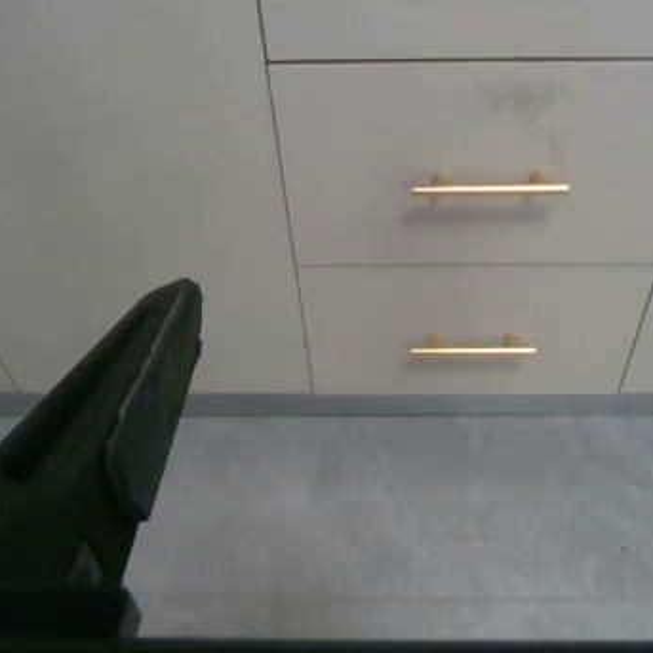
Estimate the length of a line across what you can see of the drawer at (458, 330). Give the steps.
Actual size ≈ 38.7 cm
Edges: (307, 330), (636, 330)
Size in the image = 636 - 307 = 329 px
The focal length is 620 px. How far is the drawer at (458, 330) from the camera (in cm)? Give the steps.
Depth = focal length * actual size / size in the image = 620 * 38.7 / 329 = 72.9 cm
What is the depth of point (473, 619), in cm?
65.8
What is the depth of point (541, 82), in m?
0.520
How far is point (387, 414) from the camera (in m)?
0.831
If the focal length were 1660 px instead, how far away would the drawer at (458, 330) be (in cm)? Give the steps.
Depth = focal length * actual size / size in the image = 1660 * 38.7 / 329 = 195.3 cm
